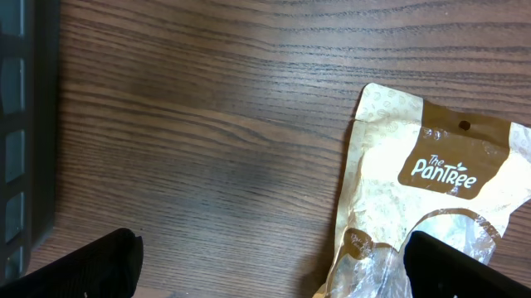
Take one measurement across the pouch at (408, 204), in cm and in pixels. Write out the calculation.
Real size ≈ 13.5 cm
Opposite edges: (342, 190), (506, 226)
Size in the image = √((506 − 342)² + (226 − 190)²) = 168 px
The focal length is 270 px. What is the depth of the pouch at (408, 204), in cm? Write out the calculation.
Depth = focal length × real size / size in the image = 270 × 13.5 / 168 = 21.7 cm
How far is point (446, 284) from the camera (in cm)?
7.5
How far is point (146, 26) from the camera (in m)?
0.171
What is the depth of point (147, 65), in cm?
17.8
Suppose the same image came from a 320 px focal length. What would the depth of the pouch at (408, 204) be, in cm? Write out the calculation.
Depth = focal length × real size / size in the image = 320 × 13.5 / 168 = 25.7 cm
